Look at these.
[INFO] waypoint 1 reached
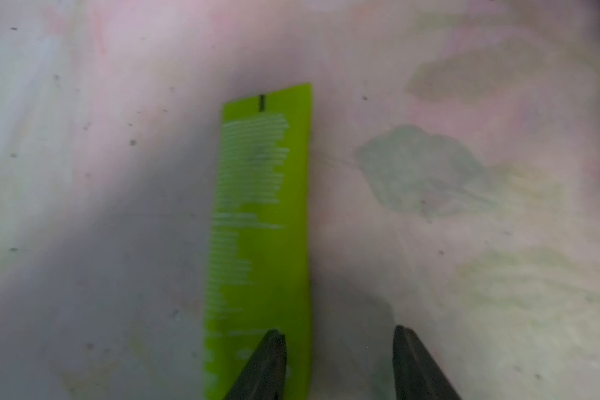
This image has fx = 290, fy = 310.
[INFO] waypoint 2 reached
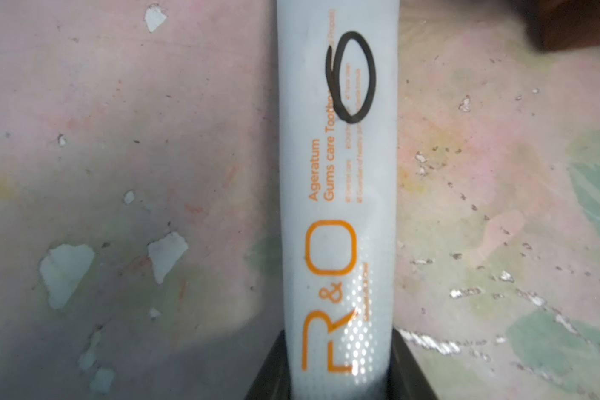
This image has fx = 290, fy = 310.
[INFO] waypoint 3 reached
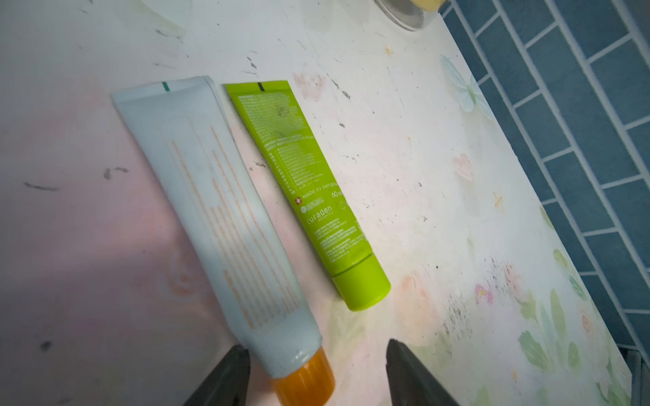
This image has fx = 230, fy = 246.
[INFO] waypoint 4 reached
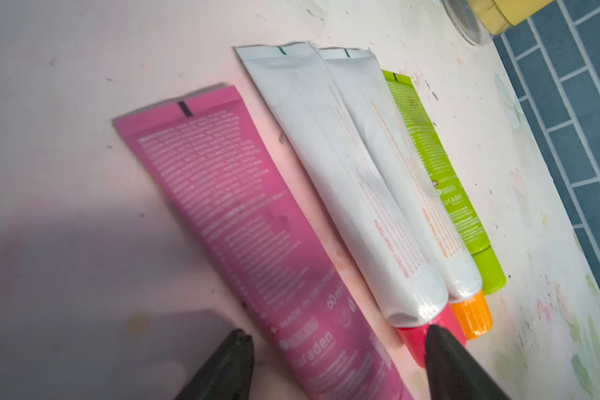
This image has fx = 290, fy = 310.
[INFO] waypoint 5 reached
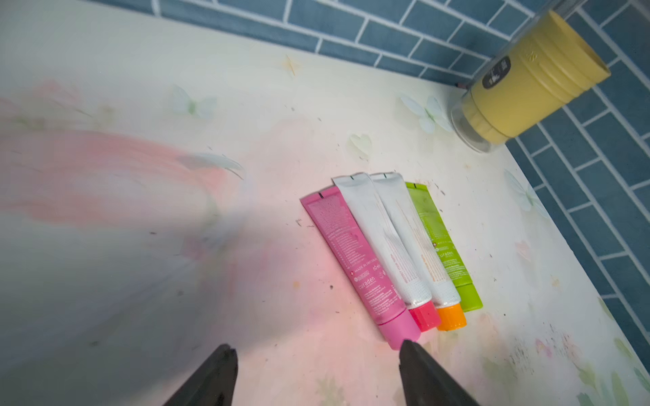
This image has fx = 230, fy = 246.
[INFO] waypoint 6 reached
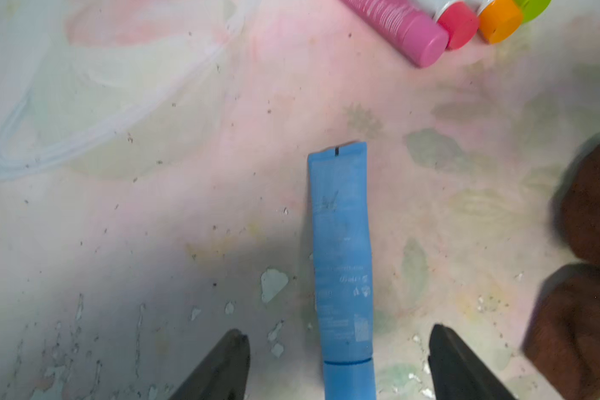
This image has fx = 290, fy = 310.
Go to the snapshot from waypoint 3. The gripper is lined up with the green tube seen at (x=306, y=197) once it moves 1 centimeter left and 3 centimeters up.
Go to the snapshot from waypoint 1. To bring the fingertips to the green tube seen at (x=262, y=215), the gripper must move 3 centimeters left, 3 centimeters up and 2 centimeters forward.
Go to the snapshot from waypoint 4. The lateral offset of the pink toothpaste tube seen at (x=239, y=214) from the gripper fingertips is 4 centimeters left.
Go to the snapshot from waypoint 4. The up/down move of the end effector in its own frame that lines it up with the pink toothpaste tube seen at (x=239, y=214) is 3 centimeters up.
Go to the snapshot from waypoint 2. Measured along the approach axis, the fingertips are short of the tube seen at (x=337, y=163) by 2 centimeters.
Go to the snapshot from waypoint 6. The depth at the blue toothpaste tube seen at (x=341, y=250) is 17 centimeters.
